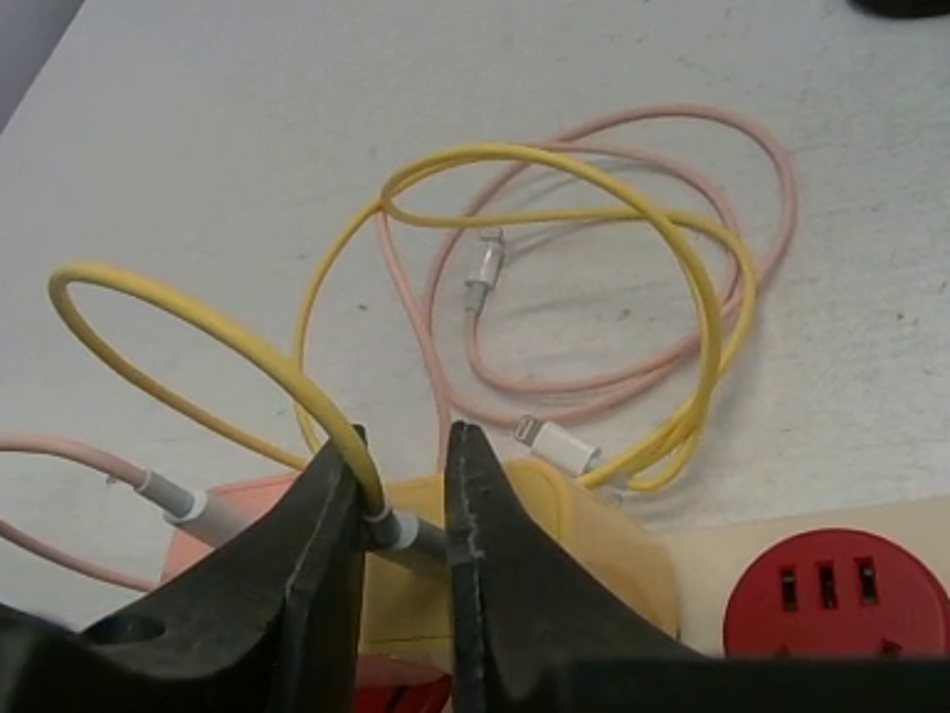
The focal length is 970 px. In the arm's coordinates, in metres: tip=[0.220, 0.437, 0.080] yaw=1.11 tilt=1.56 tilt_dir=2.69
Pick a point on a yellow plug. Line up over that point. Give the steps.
Yellow plug: at (598, 544)
Going straight down, the gripper lands at: (633, 659)
Offset right in the picture ≈ 0.020 m (as if seen from straight overhead; perspective puts the point's pixel left of the landing spot)
Offset up in the picture ≈ -0.007 m (as if seen from straight overhead; perspective puts the point's pixel above the landing spot)
Picture right, in the arm's axes = (cos(yaw), sin(yaw)) = (cos(1.11), sin(1.11)) = (0.445, 0.896)
Picture up, in the arm's axes = (-sin(yaw), cos(yaw)) = (-0.896, 0.445)
Move = offset right × picture right + offset up × picture up = 0.020 × (0.445, 0.896) + (-0.007) × (-0.896, 0.445) = (0.015, 0.015) m
Goal = tip + move = (0.220, 0.437) + (0.015, 0.015) = (0.235, 0.452) m
Distance to move = √(0.015² + 0.015²) = 0.021 m
Lined up to begin with (within 0.02 m)? 0.021 ≥ 0.02, so no
